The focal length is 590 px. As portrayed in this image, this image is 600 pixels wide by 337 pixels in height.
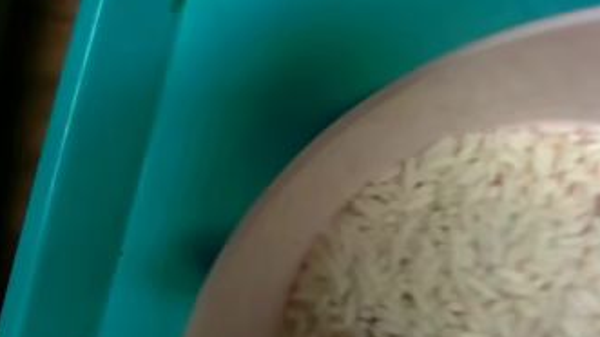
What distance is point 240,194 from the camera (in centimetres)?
12.1

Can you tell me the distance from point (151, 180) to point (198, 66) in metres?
0.026

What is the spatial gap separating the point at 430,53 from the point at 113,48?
0.062 meters

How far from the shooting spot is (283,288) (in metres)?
0.117

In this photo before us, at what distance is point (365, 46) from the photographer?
0.119m

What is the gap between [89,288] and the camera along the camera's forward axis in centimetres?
12.0

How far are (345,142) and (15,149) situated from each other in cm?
7.0

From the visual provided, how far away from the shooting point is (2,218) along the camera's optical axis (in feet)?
0.392

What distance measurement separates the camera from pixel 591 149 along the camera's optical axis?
0.118 m

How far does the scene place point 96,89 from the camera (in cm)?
11.1

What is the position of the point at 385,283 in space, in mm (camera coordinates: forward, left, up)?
(119, -16, -23)

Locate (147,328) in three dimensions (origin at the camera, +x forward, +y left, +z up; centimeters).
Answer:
(12.3, 3.3, -3.4)

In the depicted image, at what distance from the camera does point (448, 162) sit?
11.9 centimetres

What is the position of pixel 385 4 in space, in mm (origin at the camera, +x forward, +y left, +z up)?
(119, -16, 32)

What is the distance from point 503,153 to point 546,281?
0.026m

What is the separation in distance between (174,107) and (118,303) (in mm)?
44

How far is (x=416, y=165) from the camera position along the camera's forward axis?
118 millimetres
